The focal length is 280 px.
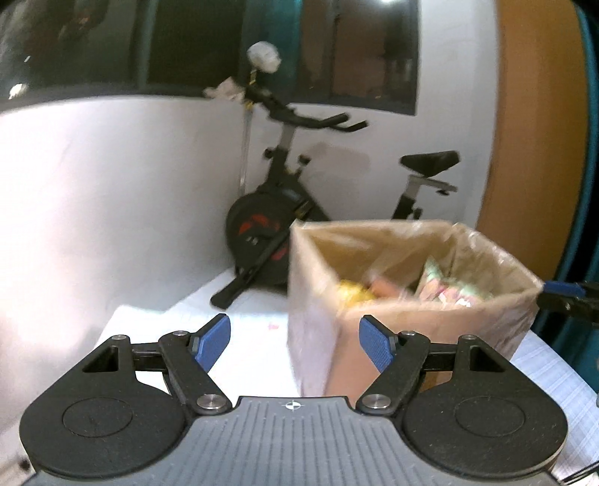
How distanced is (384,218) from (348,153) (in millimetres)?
359

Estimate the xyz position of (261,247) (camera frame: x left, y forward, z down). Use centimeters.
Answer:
(16.6, 133.8, -1.9)

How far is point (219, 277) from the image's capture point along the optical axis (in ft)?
4.982

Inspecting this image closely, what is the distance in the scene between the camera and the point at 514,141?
51.3 cm

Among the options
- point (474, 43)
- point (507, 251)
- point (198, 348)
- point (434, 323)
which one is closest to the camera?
point (198, 348)

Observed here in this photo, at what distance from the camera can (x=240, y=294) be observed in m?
1.372

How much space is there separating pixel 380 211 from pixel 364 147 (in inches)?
12.45

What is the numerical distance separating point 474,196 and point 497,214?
547mm

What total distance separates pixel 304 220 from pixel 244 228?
12.60 inches

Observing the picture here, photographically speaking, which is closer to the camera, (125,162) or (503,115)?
(503,115)

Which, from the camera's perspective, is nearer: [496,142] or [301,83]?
[496,142]

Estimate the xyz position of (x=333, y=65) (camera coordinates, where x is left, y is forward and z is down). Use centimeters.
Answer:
(-20.5, 126.4, -100.3)

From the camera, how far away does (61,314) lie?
703 millimetres

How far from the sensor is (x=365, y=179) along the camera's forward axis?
50.69 inches

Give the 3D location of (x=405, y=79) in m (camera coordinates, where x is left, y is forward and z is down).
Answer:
(-0.522, 1.080, -0.821)

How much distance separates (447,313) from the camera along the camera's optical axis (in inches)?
8.19

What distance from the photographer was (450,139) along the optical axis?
1043 millimetres

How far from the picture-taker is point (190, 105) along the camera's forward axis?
3.500ft

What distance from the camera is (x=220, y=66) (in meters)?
1.253

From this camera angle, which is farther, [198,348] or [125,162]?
[125,162]

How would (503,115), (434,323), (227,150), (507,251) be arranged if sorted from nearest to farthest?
(434,323), (503,115), (507,251), (227,150)

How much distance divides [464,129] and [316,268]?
3.848ft

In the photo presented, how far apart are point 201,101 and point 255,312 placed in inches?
40.45
